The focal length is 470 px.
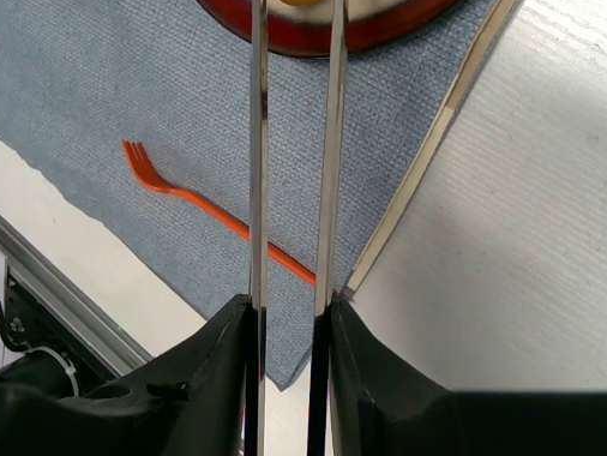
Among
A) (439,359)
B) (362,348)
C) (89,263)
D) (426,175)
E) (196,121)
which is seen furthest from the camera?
(89,263)

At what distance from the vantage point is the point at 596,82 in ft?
0.590

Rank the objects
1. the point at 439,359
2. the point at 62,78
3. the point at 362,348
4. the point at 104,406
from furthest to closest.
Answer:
the point at 62,78 > the point at 439,359 > the point at 362,348 > the point at 104,406

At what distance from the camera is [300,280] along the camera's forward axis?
27.9cm

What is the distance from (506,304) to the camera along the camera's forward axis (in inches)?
8.75

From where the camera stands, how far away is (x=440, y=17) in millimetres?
196

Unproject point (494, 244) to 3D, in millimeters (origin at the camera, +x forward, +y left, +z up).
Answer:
(217, -89, -8)

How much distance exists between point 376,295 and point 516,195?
0.092 meters

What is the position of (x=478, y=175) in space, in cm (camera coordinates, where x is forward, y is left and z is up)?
(21.3, -7.9, 2.4)

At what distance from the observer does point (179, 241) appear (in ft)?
1.054

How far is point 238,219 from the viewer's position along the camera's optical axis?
0.952ft

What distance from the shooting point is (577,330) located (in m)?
0.209

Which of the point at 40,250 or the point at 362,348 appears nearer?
the point at 362,348

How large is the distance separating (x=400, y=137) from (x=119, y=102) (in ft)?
0.637

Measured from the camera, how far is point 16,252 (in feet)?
1.507

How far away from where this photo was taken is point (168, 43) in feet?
0.898

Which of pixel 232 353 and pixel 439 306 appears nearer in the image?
pixel 232 353

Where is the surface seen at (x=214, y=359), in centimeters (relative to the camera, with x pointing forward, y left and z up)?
(9.2, 1.8, -2.6)

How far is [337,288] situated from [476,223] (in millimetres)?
85

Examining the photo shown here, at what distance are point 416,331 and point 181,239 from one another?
0.166 m

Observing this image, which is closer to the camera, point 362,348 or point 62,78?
point 362,348

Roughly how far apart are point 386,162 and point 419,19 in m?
0.064

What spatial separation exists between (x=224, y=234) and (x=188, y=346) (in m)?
0.203
